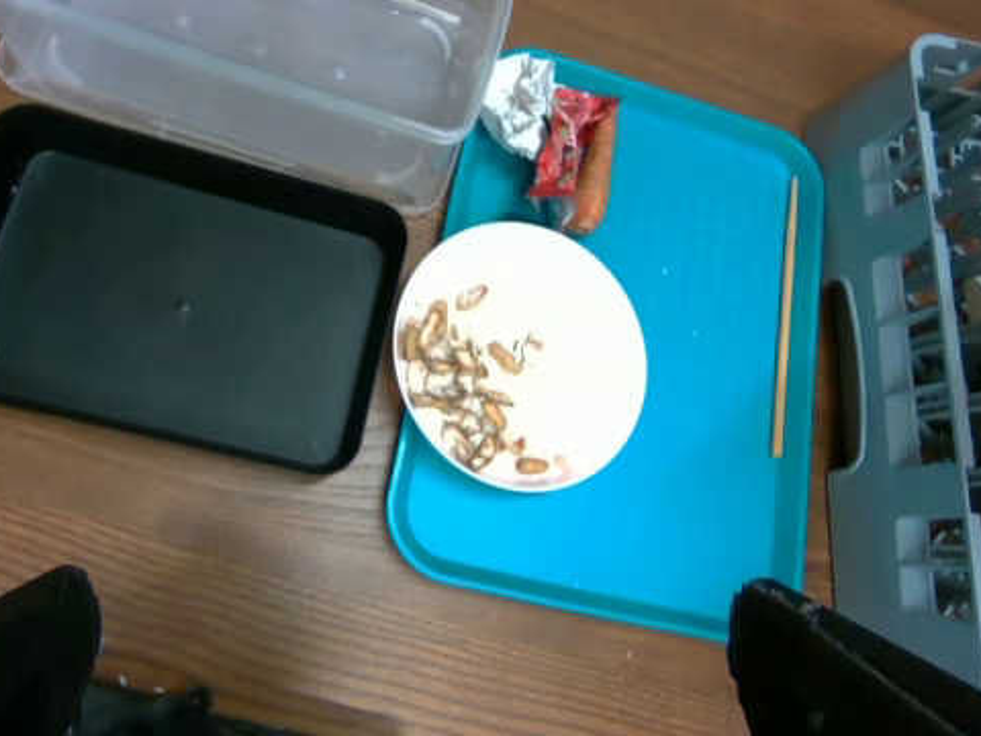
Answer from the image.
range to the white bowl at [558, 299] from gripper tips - 404 millimetres
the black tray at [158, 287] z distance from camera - 441 millimetres
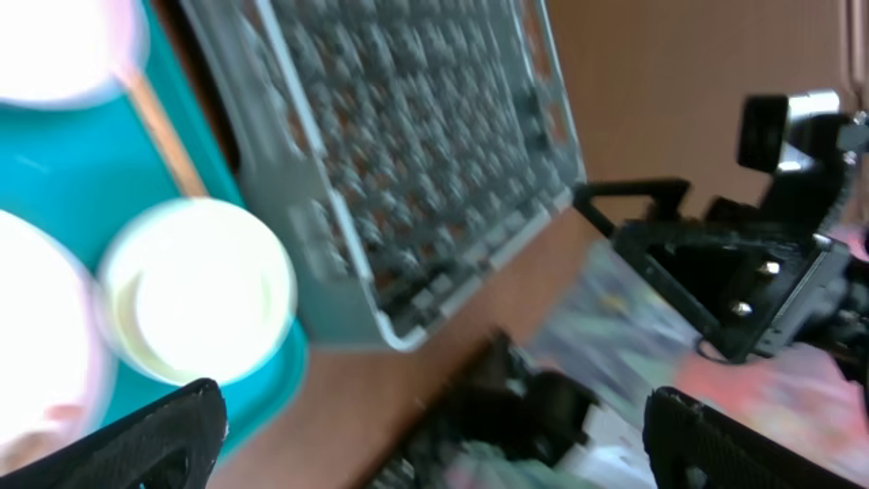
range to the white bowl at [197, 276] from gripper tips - 242 millimetres
